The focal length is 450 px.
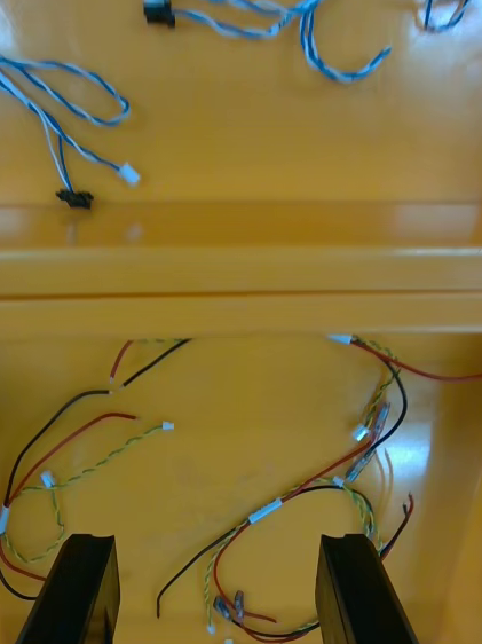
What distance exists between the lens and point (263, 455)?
9.89 inches

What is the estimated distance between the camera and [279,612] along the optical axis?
30.2 centimetres

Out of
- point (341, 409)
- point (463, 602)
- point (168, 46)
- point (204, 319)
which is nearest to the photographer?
point (204, 319)

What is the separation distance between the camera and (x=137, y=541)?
0.881 feet

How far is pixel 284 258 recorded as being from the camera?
0.14 meters

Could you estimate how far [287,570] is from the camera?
287 mm

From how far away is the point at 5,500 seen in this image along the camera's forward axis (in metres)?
0.25

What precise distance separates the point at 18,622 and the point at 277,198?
0.32 metres

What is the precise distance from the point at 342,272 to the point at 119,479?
0.18 m

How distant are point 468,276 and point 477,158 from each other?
3.07 inches

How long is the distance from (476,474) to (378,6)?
0.25m

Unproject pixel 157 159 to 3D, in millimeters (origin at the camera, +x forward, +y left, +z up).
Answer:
(188, 35, 68)

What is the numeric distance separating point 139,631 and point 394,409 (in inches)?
9.11

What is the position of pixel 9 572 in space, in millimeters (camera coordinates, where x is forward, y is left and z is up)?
(270, 144, -156)

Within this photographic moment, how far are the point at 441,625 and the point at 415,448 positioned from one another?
157 mm

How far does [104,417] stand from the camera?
0.768ft

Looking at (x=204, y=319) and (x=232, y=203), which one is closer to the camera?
(x=204, y=319)

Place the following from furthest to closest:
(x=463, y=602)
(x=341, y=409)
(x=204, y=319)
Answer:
1. (x=463, y=602)
2. (x=341, y=409)
3. (x=204, y=319)

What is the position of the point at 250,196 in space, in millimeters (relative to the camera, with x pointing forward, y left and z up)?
(197, -4, 54)

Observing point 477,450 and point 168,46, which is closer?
point 168,46

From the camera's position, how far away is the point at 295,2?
17.1 centimetres

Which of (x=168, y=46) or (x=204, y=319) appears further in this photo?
(x=168, y=46)

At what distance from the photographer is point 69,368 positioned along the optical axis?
8.74 inches
